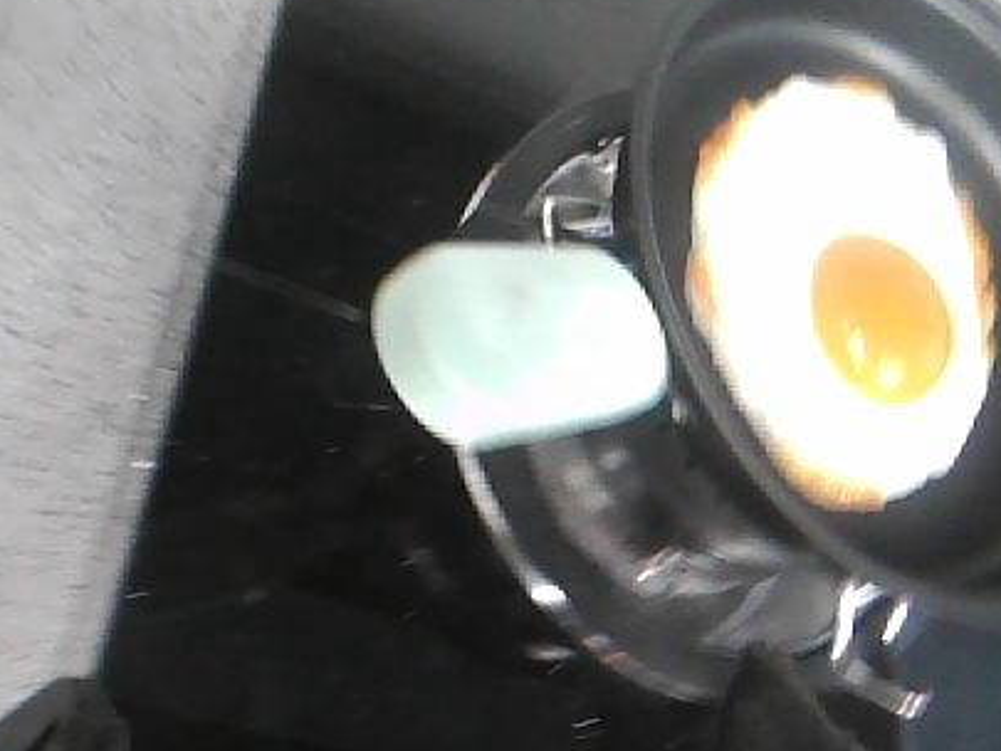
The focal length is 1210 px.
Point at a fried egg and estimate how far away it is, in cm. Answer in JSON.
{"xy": [839, 258], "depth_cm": 28.4}
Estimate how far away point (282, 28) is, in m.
0.317
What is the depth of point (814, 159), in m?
0.292
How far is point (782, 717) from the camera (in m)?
0.106
